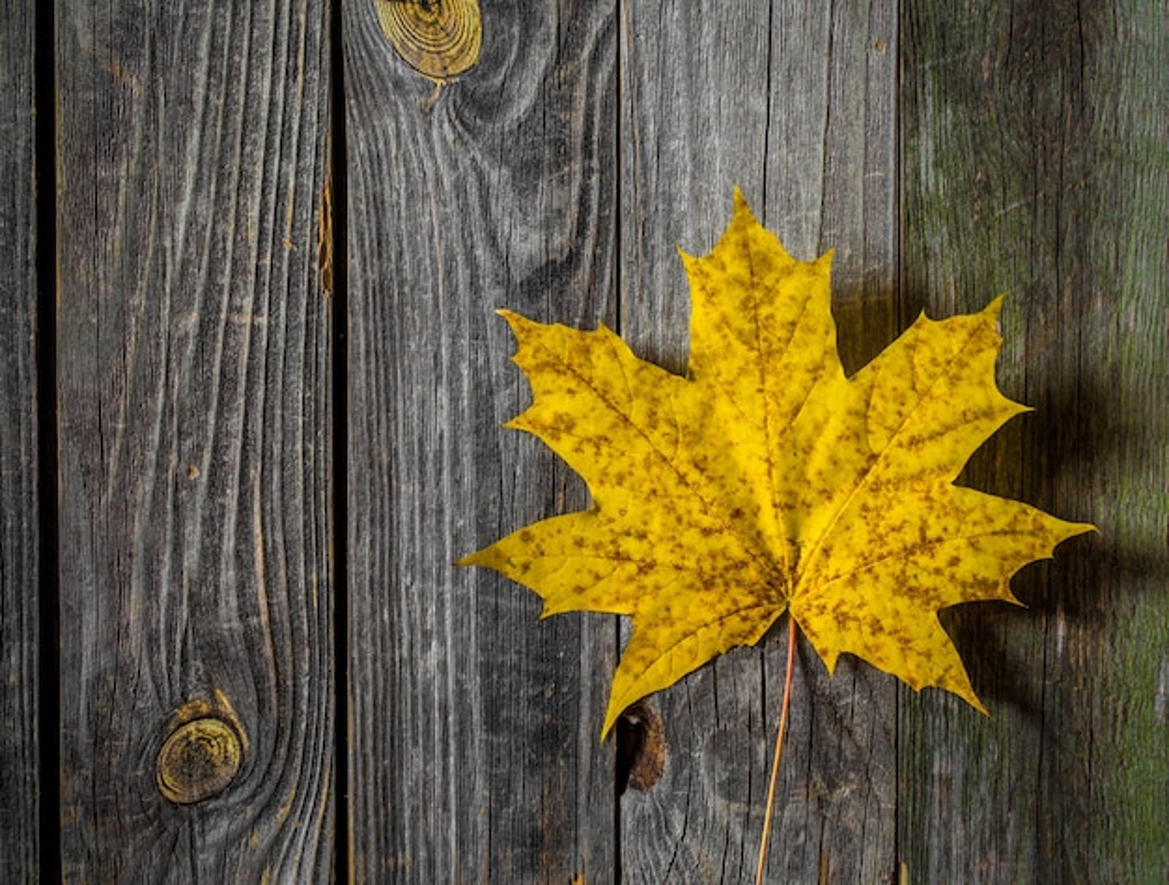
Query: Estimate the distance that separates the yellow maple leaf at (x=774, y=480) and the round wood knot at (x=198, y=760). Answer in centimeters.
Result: 18.2 cm
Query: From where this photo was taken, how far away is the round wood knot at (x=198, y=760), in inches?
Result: 15.0 in
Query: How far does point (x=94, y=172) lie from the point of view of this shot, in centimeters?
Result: 37.9 cm
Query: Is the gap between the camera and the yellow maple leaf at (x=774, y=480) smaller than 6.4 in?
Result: No
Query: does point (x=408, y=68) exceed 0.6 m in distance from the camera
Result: No
